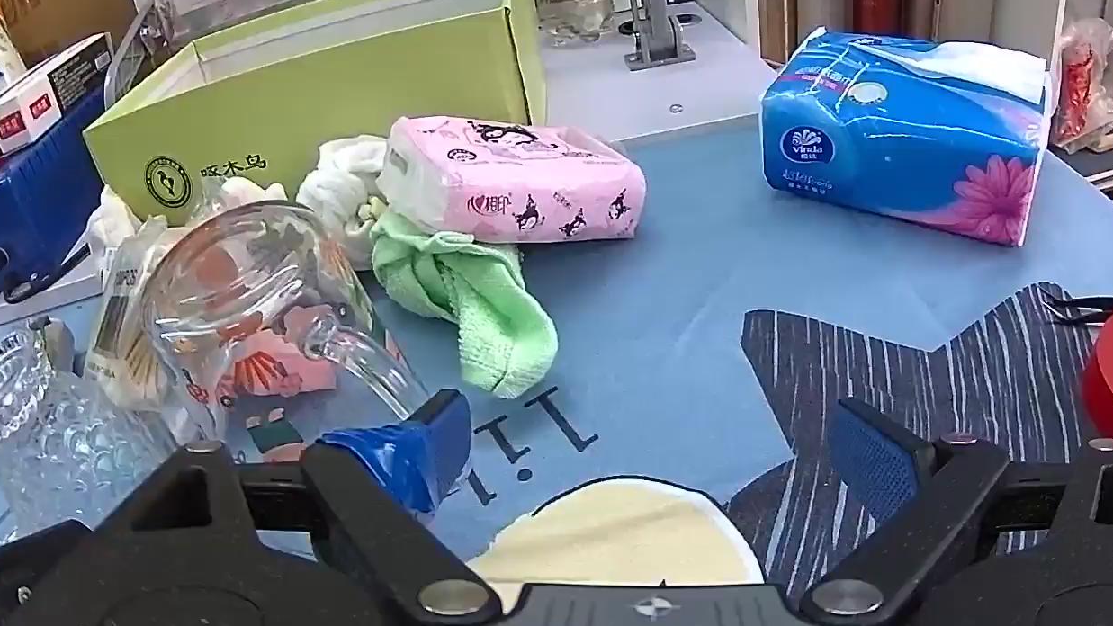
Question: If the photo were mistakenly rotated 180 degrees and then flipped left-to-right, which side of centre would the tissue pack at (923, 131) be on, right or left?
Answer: Right.

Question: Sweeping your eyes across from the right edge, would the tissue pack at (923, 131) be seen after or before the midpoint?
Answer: Before.

